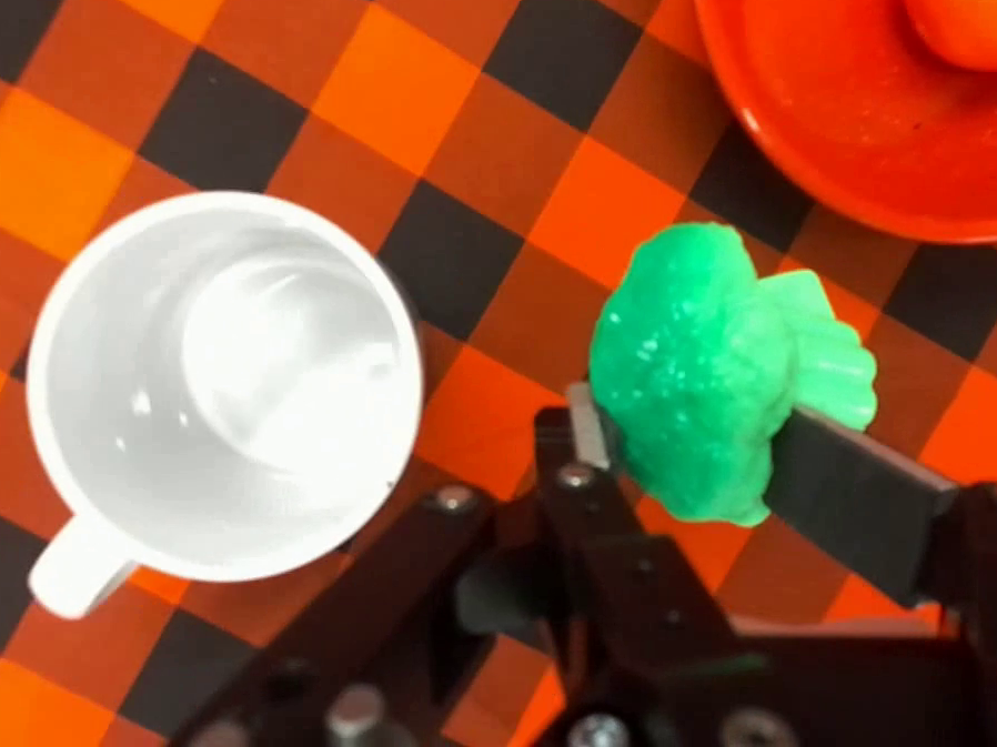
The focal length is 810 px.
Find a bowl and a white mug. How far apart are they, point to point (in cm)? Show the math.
Bowl: at (917, 177), depth ≈ 27.9 cm
White mug: at (224, 393), depth ≈ 27.2 cm
Offset in the image plane ≈ 24.6 cm
Depth offset = 27.9 - 27.2 = 0.7 cm
Total distance = √(offset in the image plane² + depth offset²) = √(24.6² + 0.7²) = 24.6 cm
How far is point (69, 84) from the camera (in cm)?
26.7
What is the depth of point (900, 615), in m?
0.107
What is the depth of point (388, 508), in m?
0.286
